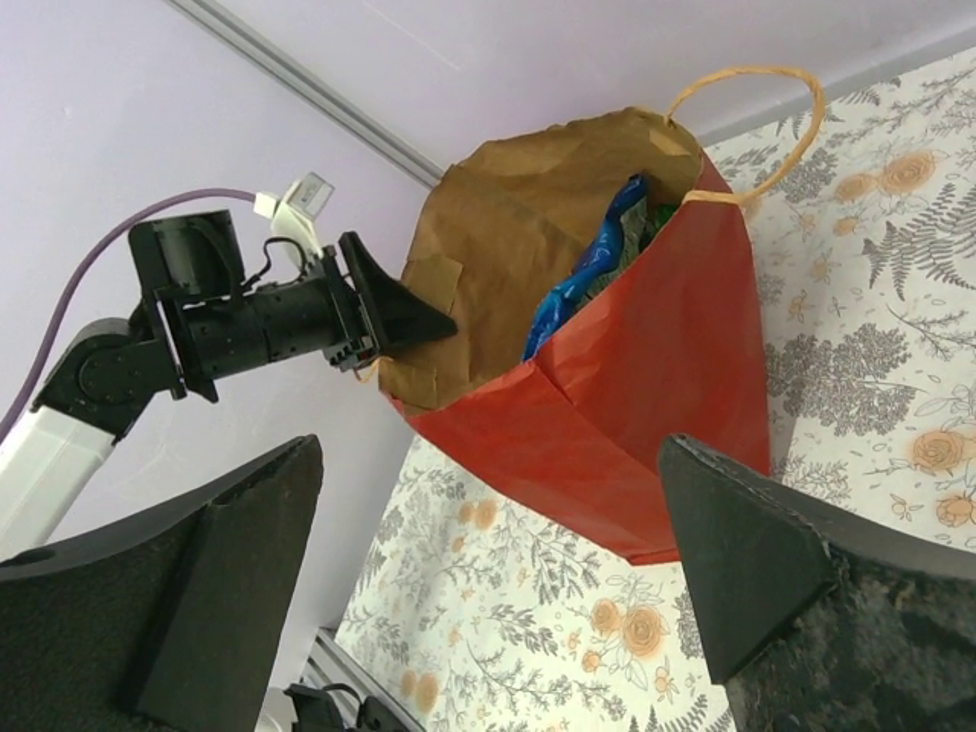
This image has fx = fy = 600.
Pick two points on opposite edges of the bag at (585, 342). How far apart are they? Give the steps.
Real size ≈ 28.6 cm
Endpoints: (557, 522), (621, 112)
Size in pixels = sqrt((621 - 557)^2 + (522 - 112)^2) = 415 px
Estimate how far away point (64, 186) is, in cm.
72.0
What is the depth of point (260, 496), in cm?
11.0
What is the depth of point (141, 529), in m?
0.09
